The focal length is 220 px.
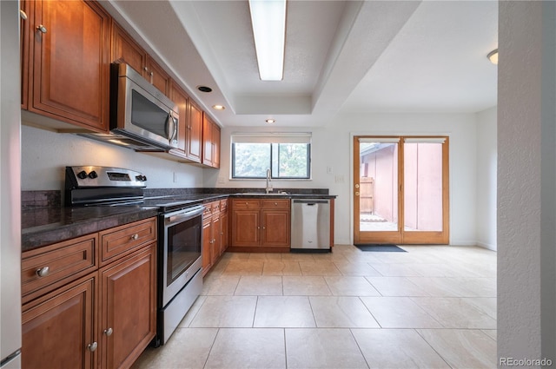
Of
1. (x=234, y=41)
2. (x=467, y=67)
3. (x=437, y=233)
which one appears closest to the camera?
(x=234, y=41)

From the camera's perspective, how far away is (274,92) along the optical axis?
3.19 metres

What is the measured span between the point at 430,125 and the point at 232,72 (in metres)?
3.60

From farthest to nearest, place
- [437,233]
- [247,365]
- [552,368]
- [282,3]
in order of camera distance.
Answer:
[437,233]
[282,3]
[247,365]
[552,368]

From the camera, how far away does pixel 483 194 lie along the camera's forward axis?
12.7 ft

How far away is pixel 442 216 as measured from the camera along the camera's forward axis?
13.1ft

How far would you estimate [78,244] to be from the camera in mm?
828

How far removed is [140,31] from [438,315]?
3.08 meters

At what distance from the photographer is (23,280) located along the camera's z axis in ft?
2.08

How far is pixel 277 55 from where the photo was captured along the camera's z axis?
87.9 inches

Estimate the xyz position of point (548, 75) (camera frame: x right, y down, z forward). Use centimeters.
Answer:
(66, -27, 54)

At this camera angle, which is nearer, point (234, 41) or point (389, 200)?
point (234, 41)

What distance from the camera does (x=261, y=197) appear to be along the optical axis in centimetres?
343

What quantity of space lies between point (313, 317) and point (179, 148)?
6.61ft

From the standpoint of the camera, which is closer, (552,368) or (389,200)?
(552,368)

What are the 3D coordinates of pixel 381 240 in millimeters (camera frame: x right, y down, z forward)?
(1879, 1006, 3977)

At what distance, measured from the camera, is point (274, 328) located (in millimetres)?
1562

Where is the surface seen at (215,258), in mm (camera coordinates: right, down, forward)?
(-778, 912, 2713)

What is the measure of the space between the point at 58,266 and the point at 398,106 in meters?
4.36

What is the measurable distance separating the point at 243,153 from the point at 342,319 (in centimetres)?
318

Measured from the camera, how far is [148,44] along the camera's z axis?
5.36 feet

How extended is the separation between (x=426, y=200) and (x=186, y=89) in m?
4.26

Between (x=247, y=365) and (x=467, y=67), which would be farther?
(x=467, y=67)
